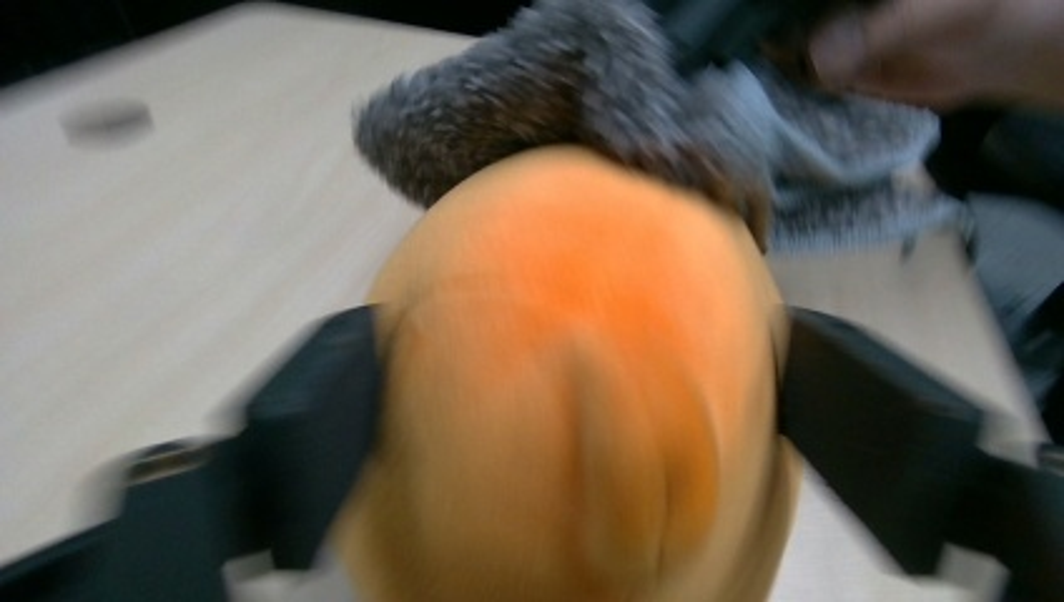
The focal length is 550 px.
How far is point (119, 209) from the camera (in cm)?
28.5
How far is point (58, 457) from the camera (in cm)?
18.4
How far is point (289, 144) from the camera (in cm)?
34.1
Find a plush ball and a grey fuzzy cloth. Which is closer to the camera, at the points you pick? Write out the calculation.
Plush ball: pixel (580, 477), depth ≈ 7.0 cm
Grey fuzzy cloth: pixel (538, 81), depth ≈ 11.8 cm
Depths: 7.0 < 11.8
Answer: plush ball
